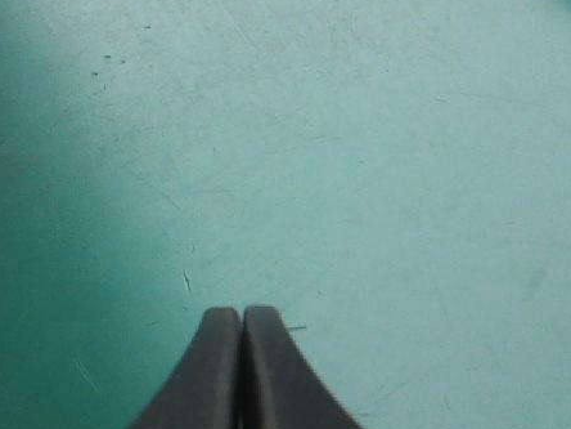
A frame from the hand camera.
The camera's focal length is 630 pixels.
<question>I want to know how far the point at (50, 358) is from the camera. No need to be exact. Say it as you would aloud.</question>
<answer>twenty-six centimetres</answer>
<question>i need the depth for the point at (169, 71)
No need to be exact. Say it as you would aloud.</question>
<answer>thirty-three centimetres</answer>
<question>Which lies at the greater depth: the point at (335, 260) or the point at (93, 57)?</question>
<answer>the point at (93, 57)</answer>
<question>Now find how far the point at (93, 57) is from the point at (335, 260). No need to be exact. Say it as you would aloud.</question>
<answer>eighteen centimetres</answer>
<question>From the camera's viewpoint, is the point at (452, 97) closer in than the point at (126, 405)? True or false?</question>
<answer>false</answer>
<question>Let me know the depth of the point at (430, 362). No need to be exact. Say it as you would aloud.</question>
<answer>twenty-five centimetres</answer>
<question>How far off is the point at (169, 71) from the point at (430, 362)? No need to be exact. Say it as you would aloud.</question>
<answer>nineteen centimetres</answer>
